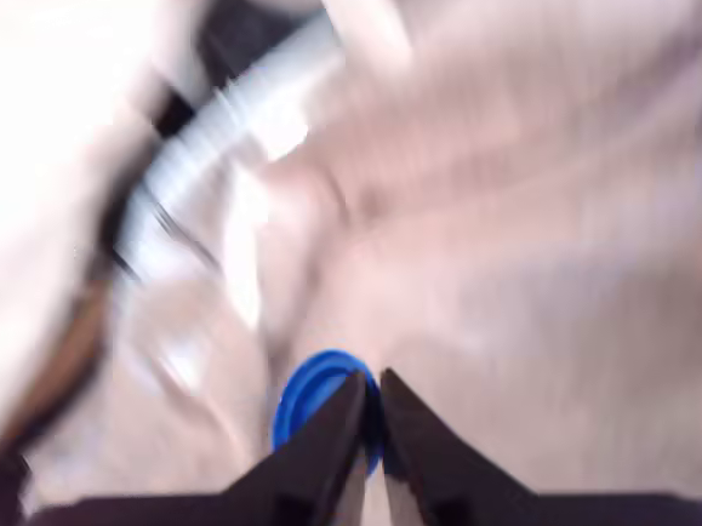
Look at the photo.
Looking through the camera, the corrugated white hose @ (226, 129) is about 8.7 inches away.
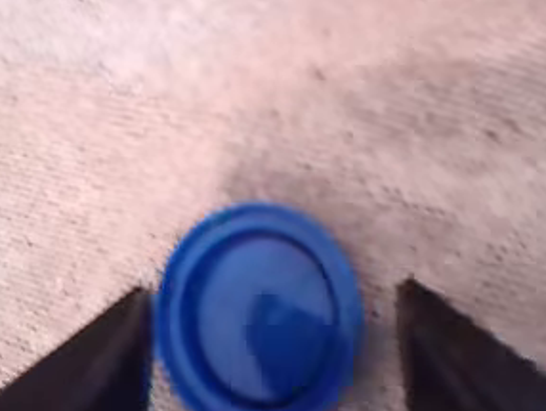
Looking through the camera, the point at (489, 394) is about 3.9 inches away.
